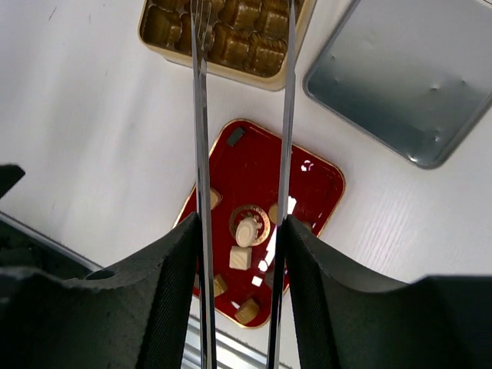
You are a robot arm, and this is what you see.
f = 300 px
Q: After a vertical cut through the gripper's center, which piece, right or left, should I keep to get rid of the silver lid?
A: left
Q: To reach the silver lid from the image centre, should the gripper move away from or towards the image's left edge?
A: away from
